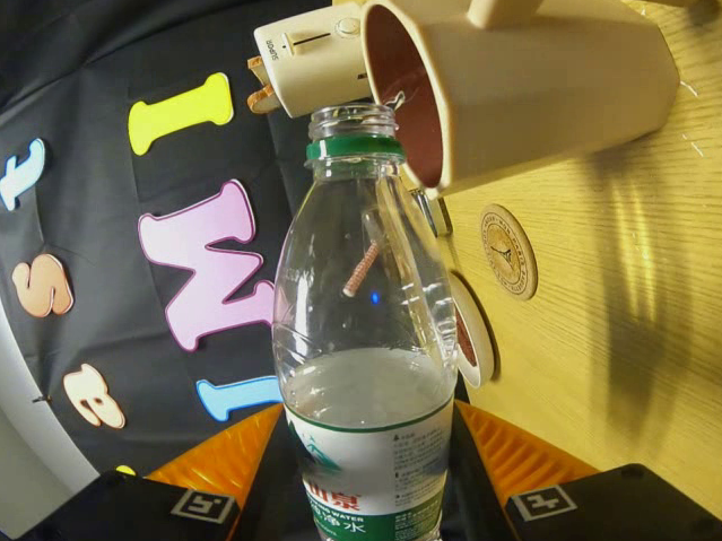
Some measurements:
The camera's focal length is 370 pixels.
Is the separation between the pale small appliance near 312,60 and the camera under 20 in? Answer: yes
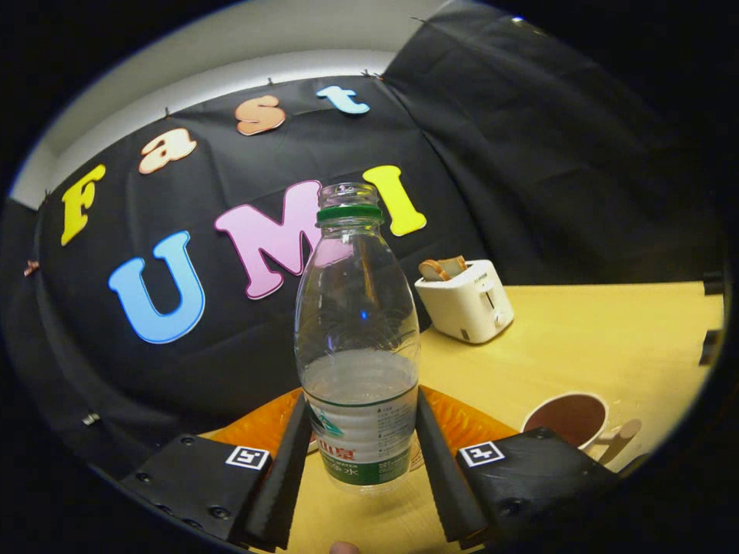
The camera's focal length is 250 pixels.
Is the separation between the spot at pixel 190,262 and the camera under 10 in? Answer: no
